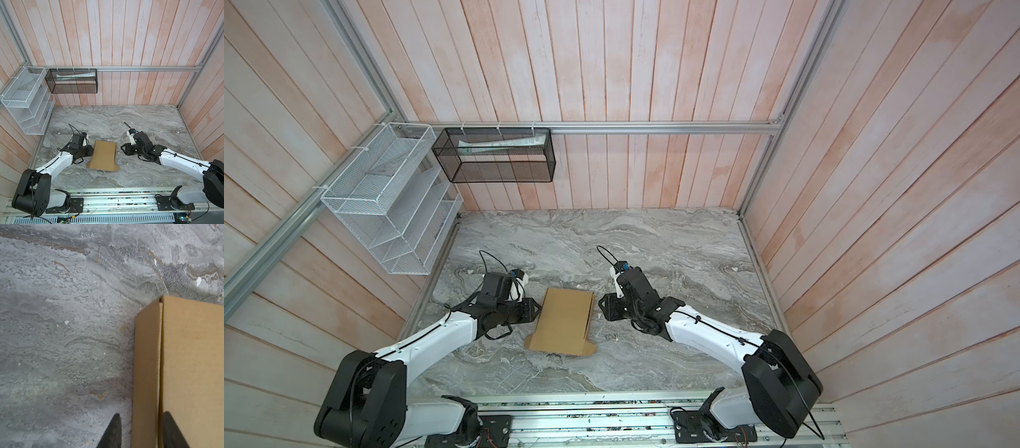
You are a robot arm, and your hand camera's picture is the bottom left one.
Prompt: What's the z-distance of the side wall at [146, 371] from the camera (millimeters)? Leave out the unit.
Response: 115

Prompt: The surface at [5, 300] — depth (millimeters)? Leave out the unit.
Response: 135

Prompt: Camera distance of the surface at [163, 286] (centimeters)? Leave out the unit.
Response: 16.0

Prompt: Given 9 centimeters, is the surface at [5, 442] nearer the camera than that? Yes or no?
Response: No.

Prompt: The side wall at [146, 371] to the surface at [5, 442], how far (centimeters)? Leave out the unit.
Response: 11.6

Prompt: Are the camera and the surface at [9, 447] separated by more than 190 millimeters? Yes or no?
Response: No.

